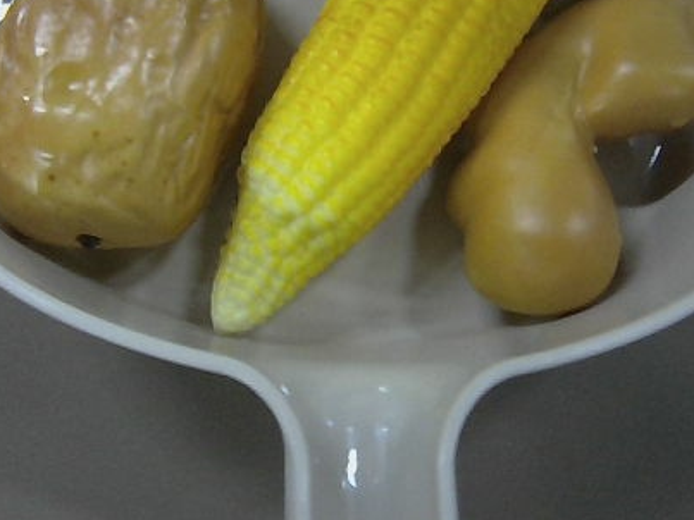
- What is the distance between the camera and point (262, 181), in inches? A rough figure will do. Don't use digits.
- seven inches
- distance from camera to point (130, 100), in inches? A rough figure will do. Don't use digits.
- seven inches
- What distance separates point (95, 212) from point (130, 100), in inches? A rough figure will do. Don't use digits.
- one inch
